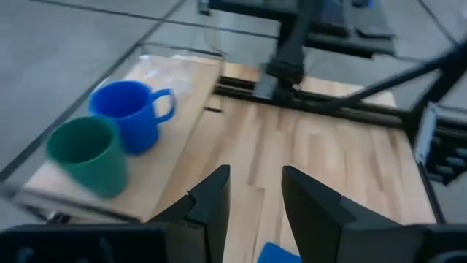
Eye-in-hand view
[request] If x were measured rightward from the left edge, which of the handle and the image centre would have the higher x, the centre or the object?
[reply] the centre
[request] Would the handle get closer to the centre if the camera's view shifted left?
[reply] yes
[request] Is there more horizontal room between the blue mug and the right edge of the photo than between it and the left edge?
[reply] yes
[request] With pixel rows counted downward from the top edge, which has the smaller row number, the green cup or the blue mug?
[reply] the blue mug
[request] Suppose a robot drags the green cup a little to the left. Relative to the image, is that away from the centre or toward the centre?
[reply] away from the centre
